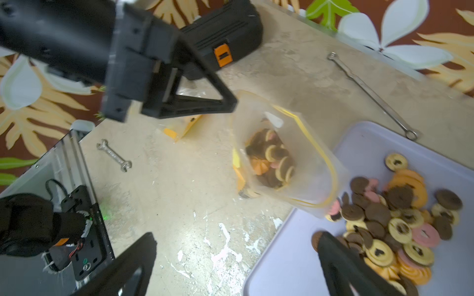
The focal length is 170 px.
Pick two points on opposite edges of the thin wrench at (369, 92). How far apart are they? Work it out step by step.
Actual size ≈ 24.2 cm
Edge pixels: (330, 53), (416, 139)
Size in pixels = √((416 - 330)² + (139 - 53)²) = 122 px
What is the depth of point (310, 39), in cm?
43.5
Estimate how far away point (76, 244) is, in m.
0.369
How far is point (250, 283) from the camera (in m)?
0.281
